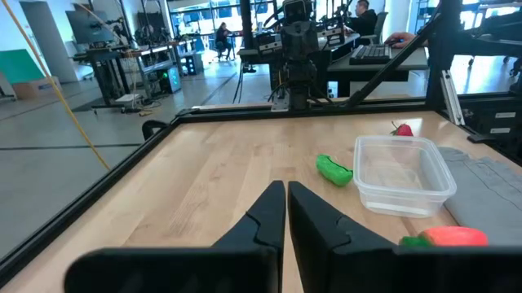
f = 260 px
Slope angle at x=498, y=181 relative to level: 2 degrees
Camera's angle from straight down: 64 degrees
